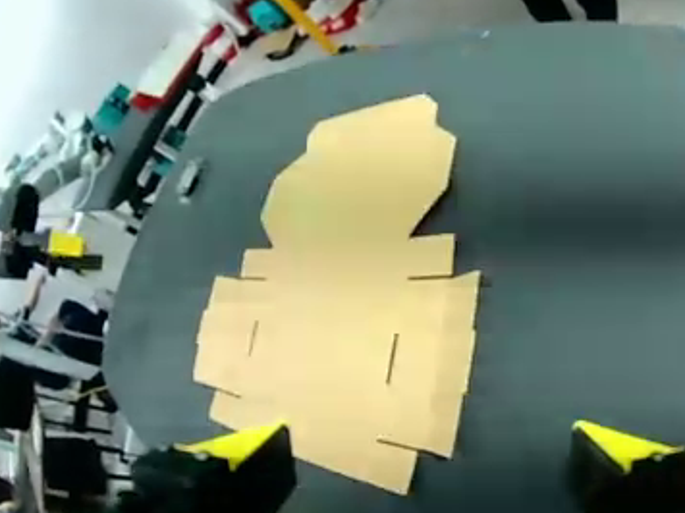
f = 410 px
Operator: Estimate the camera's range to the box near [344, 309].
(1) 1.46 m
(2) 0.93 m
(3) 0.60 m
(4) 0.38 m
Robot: 4
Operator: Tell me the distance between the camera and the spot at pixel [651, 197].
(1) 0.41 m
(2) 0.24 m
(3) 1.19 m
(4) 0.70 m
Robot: 2
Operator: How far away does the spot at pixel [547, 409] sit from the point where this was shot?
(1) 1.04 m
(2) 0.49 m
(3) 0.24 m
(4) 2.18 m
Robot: 3
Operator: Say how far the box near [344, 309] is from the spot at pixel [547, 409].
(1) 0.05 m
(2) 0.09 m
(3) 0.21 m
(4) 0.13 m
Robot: 3
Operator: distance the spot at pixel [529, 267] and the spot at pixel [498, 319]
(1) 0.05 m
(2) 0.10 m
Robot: 1
